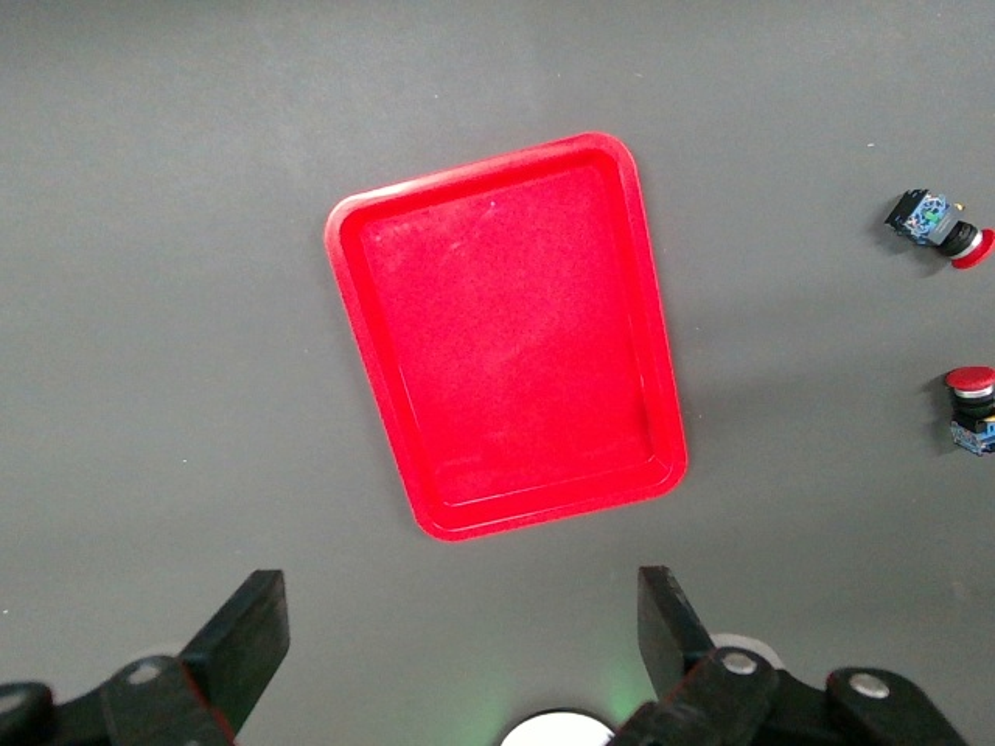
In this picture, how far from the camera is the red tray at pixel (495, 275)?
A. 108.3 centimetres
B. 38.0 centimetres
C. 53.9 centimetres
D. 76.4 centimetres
C.
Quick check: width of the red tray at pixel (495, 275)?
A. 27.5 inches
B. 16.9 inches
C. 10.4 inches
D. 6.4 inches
C.
